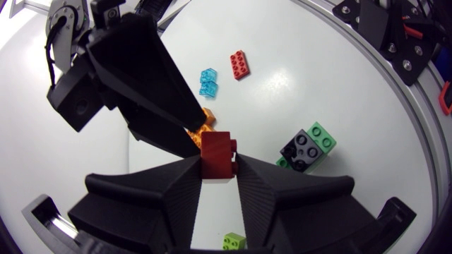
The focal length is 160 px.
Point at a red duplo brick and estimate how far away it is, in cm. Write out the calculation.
Location: (219, 147)
Endpoints: (218, 132), (219, 178)
Apparent span = √((219 − 218)² + (178 − 132)²) = 46 px
Real span ≈ 3.4 cm
Distance from the camera = focal length × real span ÷ apparent span = 160 × 3.4 ÷ 46 = 11.8 cm
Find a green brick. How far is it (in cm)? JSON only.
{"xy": [318, 133], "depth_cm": 13.3}
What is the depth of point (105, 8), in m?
0.061
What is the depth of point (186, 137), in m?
0.133
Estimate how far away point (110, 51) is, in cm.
7.8
